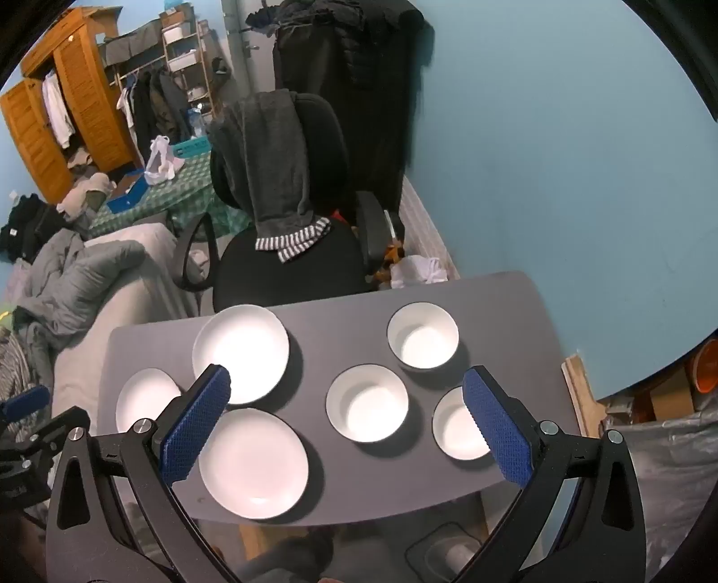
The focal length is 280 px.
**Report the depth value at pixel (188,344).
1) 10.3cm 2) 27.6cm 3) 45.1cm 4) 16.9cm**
3)

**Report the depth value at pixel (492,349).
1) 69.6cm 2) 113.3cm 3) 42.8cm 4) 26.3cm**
3)

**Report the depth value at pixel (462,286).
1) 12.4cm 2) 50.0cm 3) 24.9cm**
2)

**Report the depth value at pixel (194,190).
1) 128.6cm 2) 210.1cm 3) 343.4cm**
1)

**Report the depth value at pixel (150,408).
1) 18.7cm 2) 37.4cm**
2)

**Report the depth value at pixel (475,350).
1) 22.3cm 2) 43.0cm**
2)

